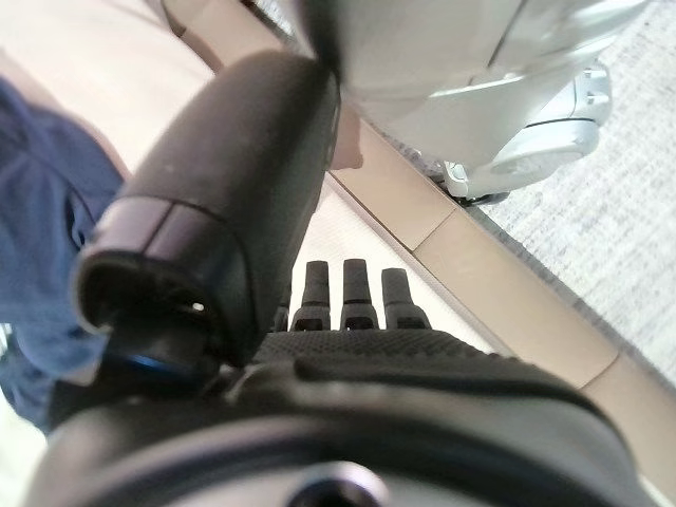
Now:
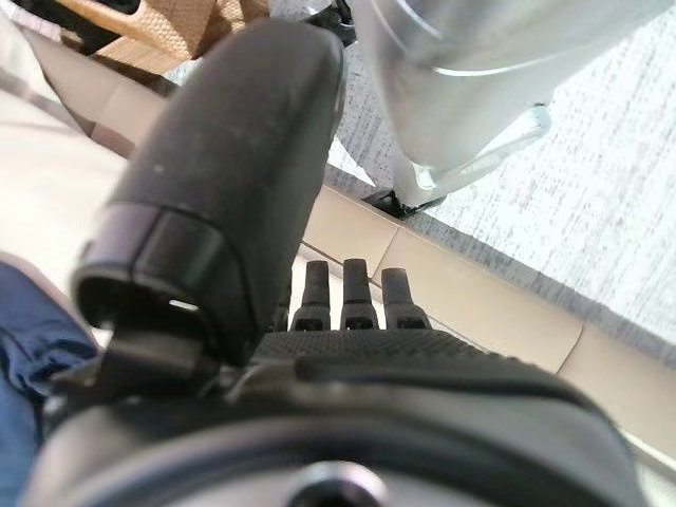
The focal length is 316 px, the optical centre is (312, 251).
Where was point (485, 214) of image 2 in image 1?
[542, 226]
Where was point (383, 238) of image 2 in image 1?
[440, 212]
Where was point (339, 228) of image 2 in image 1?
[398, 191]
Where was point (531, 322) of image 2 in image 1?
[566, 335]
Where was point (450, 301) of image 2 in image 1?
[489, 292]
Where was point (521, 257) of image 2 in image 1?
[566, 278]
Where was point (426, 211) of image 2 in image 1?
[481, 207]
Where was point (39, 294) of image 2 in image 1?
[111, 163]
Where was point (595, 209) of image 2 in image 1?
[660, 251]
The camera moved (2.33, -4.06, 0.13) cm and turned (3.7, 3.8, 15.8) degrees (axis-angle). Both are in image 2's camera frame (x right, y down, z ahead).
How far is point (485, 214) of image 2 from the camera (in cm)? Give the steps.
In image 1: (542, 226)
Lens distortion: small
With the camera's turn undone = (542, 226) rotated by (-3.7, -3.8, -15.8) degrees = (498, 191)
Parallax in y = 191 - 214 = -23 px
Pixels from centre = 191 - 251 = -60 px
Depth = (focal length * move down - pixels from centre * move ahead) / parallax = (316 * (-4.06) - (-60) * 0.13) / (-23) = (-1282.96 - (-7.8)) / (-23) = -1275.16 / (-23) = 55.4 cm
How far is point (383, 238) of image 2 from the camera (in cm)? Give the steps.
In image 1: (440, 212)
Lens distortion: small
With the camera's turn undone = (440, 212) rotated by (-3.7, -3.8, -15.8) degrees = (403, 204)
Parallax in y = 204 - 238 = -34 px
Pixels from centre = 204 - 251 = -47 px
Depth = (focal length * move down - pixels from centre * move ahead) / parallax = (316 * (-4.06) - (-47) * 0.13) / (-34) = (-1282.96 - (-6.11)) / (-34) = -1276.85 / (-34) = 37.6 cm
